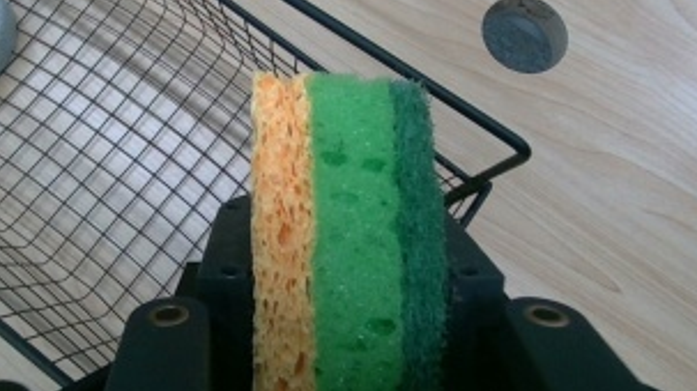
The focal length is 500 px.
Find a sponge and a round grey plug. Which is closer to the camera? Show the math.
Sponge: pixel (353, 192), depth ≈ 7.3 cm
Round grey plug: pixel (523, 33), depth ≈ 29.9 cm
Depths: 7.3 < 29.9
Answer: sponge
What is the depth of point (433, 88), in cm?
14.3
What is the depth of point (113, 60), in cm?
27.1
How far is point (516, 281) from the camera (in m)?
0.254
